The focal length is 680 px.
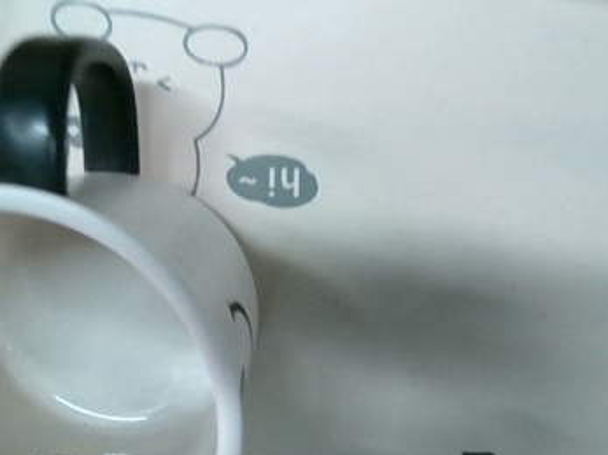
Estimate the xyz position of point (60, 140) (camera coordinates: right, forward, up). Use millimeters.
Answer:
(-51, 142, 18)

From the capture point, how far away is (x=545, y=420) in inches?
8.86

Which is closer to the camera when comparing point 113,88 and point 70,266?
point 113,88

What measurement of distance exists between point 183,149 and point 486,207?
3.79 inches

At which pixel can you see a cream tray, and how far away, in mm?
[537, 140], 210 mm

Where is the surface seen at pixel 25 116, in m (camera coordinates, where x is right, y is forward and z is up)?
(-0.057, 0.139, 0.023)

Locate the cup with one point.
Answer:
[11,385]

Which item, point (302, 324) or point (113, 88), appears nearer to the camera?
point (113, 88)

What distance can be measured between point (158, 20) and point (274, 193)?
0.063m

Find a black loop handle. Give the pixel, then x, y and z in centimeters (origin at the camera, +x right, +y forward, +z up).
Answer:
[56,114], at (-5.1, 14.1, 2.4)

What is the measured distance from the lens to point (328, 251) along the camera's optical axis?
0.705ft

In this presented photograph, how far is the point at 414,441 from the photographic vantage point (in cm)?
22.6

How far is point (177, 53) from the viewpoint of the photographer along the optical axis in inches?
8.12

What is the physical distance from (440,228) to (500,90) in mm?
46

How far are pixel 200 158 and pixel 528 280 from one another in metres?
0.111

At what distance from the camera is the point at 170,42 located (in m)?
0.206

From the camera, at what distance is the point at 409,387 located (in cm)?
22.3

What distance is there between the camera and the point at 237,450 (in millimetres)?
137

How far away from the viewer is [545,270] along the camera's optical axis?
0.217m
